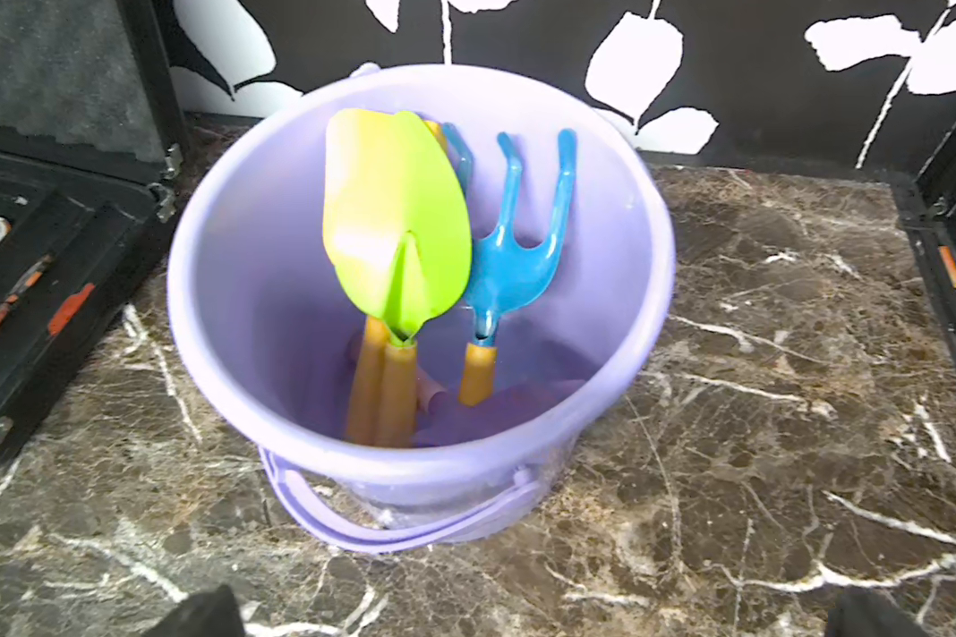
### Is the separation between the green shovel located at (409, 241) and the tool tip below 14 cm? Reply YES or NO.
NO

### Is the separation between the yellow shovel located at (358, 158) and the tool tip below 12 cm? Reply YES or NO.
NO

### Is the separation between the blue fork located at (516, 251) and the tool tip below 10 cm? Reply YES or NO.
NO

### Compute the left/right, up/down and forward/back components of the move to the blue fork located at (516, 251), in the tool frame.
left 0.8 cm, down 5.1 cm, forward 24.1 cm

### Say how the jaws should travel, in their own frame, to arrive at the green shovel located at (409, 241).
left 6.2 cm, down 3.6 cm, forward 21.9 cm

